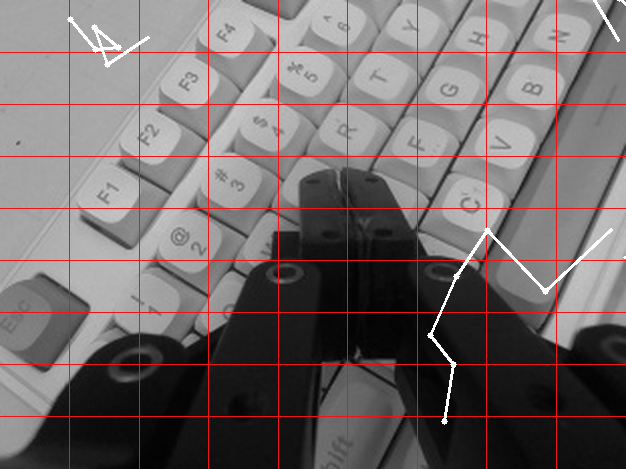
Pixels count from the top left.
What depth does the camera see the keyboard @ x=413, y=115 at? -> I'd say 11.9 centimeters.
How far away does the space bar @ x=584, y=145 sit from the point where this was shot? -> The camera is 10.9 centimeters from the space bar @ x=584, y=145.
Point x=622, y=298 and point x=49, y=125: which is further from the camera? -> That's point x=49, y=125.
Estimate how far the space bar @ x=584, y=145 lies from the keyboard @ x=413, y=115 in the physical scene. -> Roughly 4.3 centimeters.
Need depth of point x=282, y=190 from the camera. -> Somewhere near 11.4 centimeters.
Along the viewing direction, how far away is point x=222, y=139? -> Around 12.6 centimeters.
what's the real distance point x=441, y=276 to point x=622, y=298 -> Just about 8.0 centimeters.
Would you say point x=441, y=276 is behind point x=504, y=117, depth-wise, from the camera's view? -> No.
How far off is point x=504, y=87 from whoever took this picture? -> Estimated at 11.7 centimeters.
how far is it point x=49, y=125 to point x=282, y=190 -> They're about 12.2 centimeters apart.
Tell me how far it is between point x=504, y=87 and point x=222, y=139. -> About 7.9 centimeters apart.
